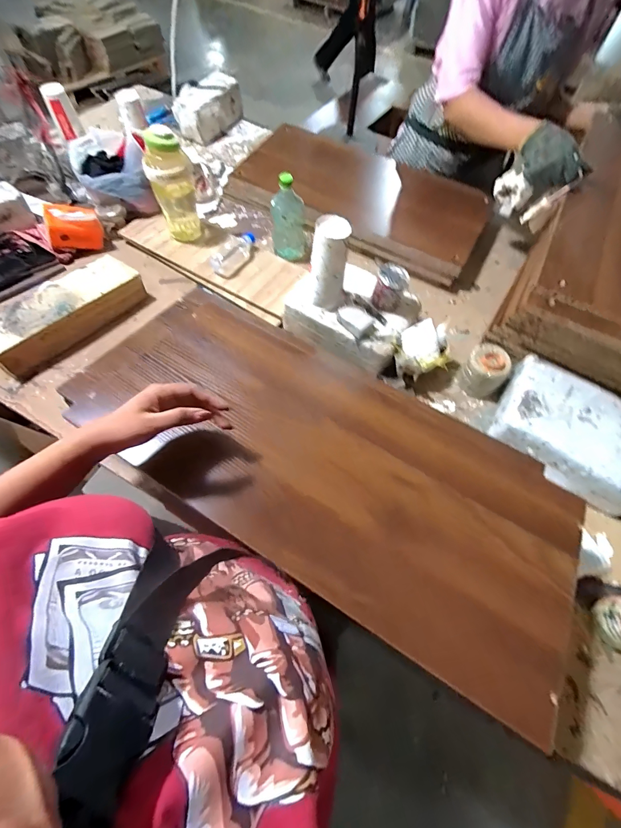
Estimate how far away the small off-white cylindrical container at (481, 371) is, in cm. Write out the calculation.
Edge pixels: (500, 346), (470, 396)
True size ≈ 12.8 cm
Size in the image = √((500 − 470)² + (396 − 346)²) = 58 px
Focal length ≈ 360 px
Depth = focal length × true size ÷ size in the image = 360 × 12.8 ÷ 58 = 79.4 cm
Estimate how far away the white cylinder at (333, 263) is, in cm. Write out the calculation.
Edge pixels: (334, 214), (323, 309)
True size ≈ 19.9 cm
Size in the image = √((334 − 323)² + (309 − 214)²) = 96 px
Depth = focal length × true size ÷ size in the image = 360 × 19.9 ÷ 96 = 74.6 cm
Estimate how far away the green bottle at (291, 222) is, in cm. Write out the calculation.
Edge pixels: (285, 171), (291, 262)
True size ≈ 22.9 cm
Size in the image = √((291 − 285)² + (262 − 171)²) = 91 px
Depth = focal length × true size ÷ size in the image = 360 × 22.9 ÷ 91 = 90.6 cm
